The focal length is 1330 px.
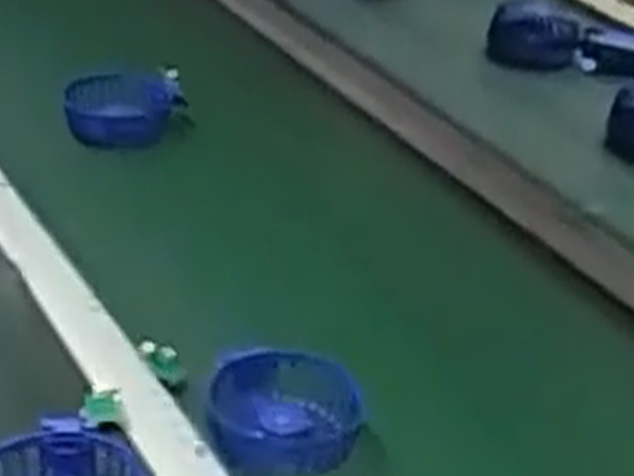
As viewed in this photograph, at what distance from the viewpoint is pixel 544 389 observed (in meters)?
0.935

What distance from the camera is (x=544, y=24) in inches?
50.91

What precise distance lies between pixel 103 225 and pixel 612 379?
1.712 ft

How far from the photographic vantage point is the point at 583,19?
1.279 meters

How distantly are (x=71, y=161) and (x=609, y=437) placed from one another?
54.9cm

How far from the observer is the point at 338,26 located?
1.265 metres

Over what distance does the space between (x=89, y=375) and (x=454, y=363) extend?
35.1cm

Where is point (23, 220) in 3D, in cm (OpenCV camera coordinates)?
(-19.3, -1.2, 86.1)

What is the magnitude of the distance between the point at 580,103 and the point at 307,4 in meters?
0.283

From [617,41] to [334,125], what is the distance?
11.07 inches

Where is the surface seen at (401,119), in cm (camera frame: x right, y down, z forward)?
(7.0, -9.9, 113.3)

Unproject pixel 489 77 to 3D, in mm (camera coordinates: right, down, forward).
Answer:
(156, -145, 1249)

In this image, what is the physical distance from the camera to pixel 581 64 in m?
1.269

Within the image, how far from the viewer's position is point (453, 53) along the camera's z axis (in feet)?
4.280

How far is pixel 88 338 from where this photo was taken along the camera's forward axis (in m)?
0.755

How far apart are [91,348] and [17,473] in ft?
0.435

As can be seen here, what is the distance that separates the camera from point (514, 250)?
1.030 metres

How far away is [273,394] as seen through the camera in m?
0.756
